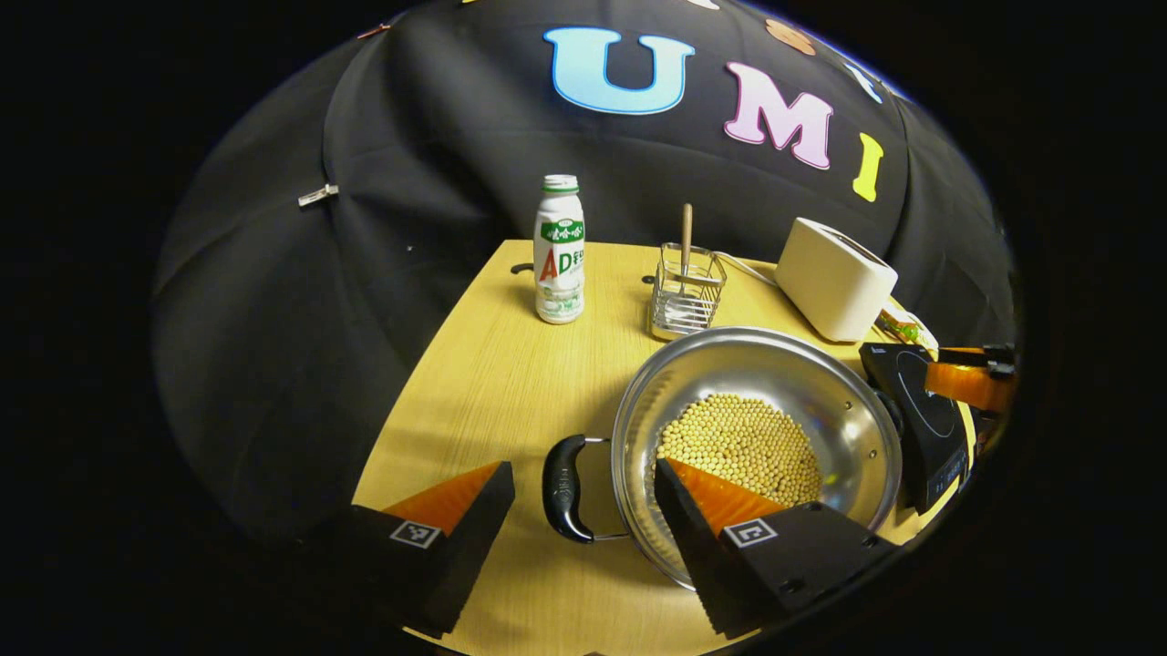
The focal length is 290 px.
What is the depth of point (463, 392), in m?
0.283
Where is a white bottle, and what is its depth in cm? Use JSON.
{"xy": [561, 210], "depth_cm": 28.7}
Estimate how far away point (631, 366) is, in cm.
33.0
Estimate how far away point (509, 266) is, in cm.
51.2
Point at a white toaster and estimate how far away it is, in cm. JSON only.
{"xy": [816, 253], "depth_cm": 37.1}
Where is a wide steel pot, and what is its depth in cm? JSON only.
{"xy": [755, 363], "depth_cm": 25.8}
